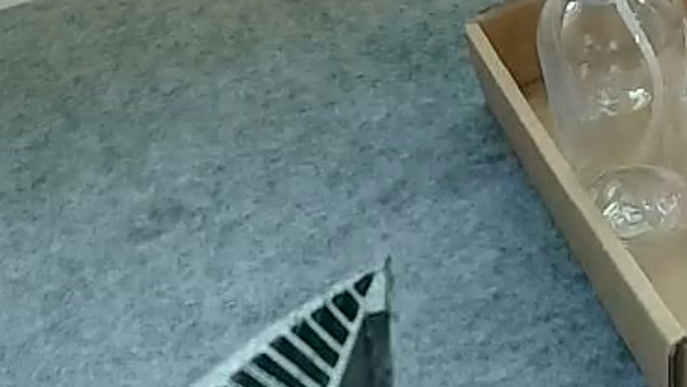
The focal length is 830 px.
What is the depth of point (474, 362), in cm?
25.9
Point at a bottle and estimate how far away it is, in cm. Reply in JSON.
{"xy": [613, 32], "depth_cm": 21.9}
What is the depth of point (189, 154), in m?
0.353
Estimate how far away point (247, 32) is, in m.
0.404
